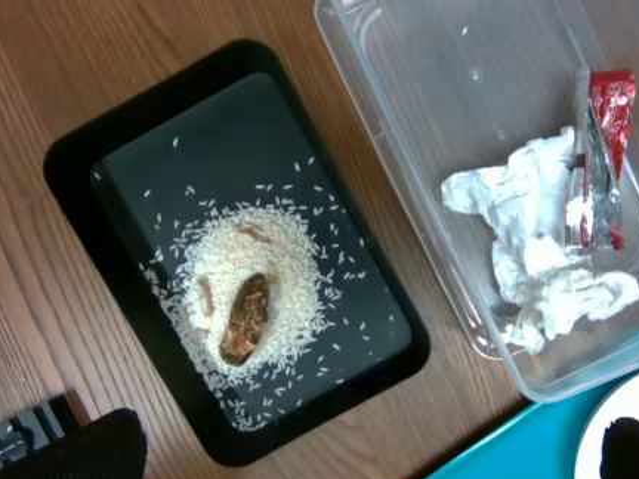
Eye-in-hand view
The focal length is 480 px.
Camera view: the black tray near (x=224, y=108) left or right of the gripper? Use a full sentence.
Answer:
To grasp the black tray, the jaws have to slide left.
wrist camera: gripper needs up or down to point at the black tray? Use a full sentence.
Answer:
In the gripper's camera frame, the direction toward the black tray is up.
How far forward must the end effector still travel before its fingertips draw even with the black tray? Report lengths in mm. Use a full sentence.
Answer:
Along the tool axis, the black tray sits beyond the tool tip by 313 mm.
